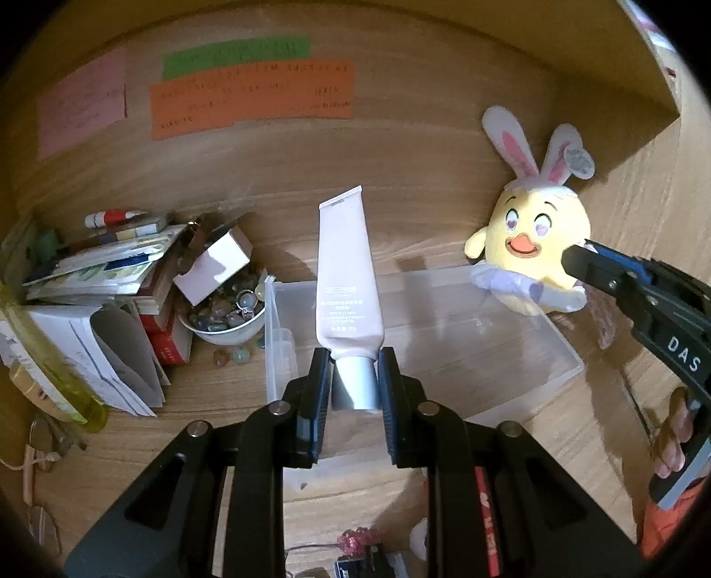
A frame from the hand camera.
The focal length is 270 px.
**Going to the yellow plush chick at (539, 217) after the white tube, would the gripper head left or right?**
right

**Scanning this photo from bottom to top, which of the yellow plush chick or the white tube do you reach last?**
the yellow plush chick

**If a depth image from this camera shows near things brighter, would the white tube appear darker than the yellow plush chick?**
no

**If an ultrasonic sensor beside the lens pinged both, which echo would return last: the white tube or the yellow plush chick?**
the yellow plush chick

**If I poke the left side of the white tube, as seen in the image, does it move closer to the yellow plush chick?**
yes

